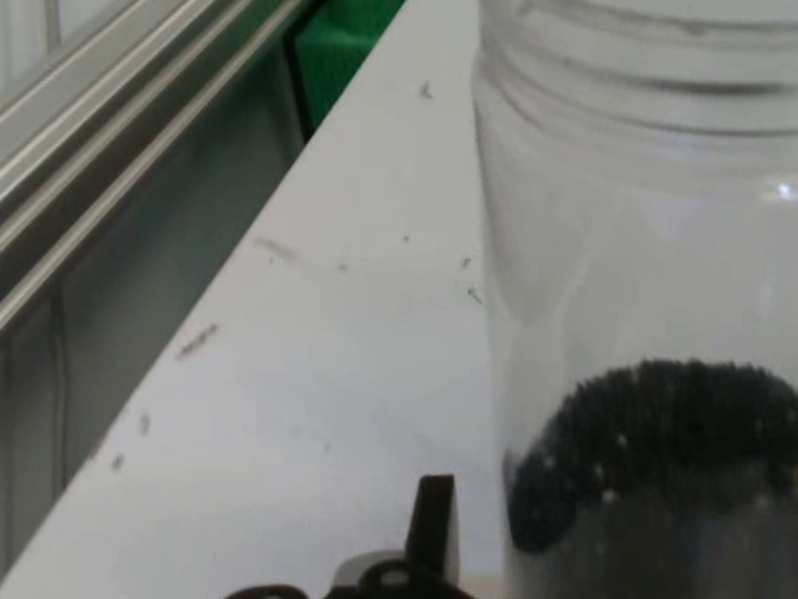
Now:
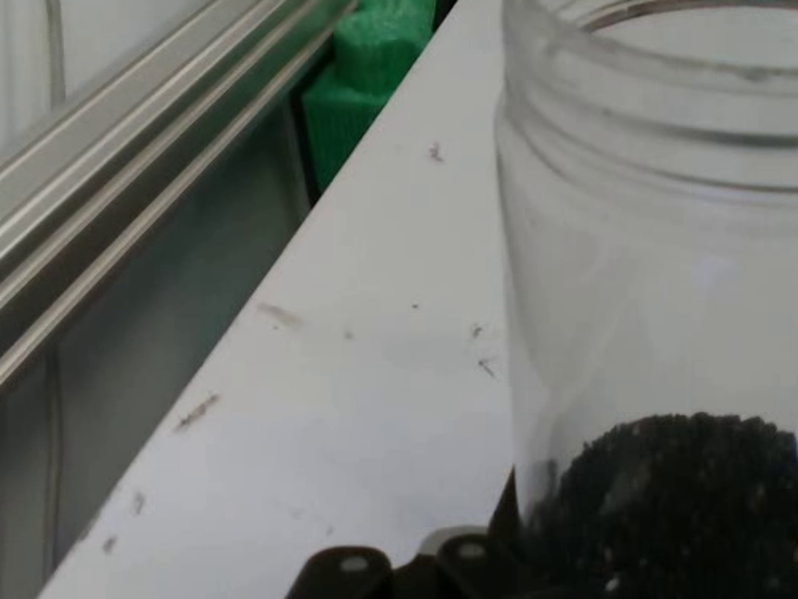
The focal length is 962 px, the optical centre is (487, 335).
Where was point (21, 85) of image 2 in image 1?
[17, 29]
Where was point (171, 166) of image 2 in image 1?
[167, 109]
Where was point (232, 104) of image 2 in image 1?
[225, 46]
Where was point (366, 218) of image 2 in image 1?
[357, 156]
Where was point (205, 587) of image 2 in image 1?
[208, 500]
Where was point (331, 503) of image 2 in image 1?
[325, 424]
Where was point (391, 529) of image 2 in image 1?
[382, 447]
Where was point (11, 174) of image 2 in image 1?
[11, 117]
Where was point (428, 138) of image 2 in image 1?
[418, 76]
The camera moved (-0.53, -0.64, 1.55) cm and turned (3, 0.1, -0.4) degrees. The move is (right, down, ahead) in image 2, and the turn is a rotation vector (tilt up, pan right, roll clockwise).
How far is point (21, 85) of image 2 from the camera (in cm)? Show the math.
Match in image 1: (17, 29)
Lens distortion: small
With the camera's turn undone = (17, 29) rotated by (-3, -0.1, 0.4) degrees = (24, 80)
Parallax in y = 80 - 85 = -5 px, too small to triangulate
Estimated depth ~ 54.4 cm
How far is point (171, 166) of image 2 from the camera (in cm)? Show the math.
Match in image 1: (167, 109)
Lens distortion: small
With the camera's turn undone = (167, 109) rotated by (-3, -0.1, 0.4) degrees = (170, 159)
Parallax in y = 159 - 166 = -7 px, too small to triangulate
Estimated depth ~ 55.2 cm
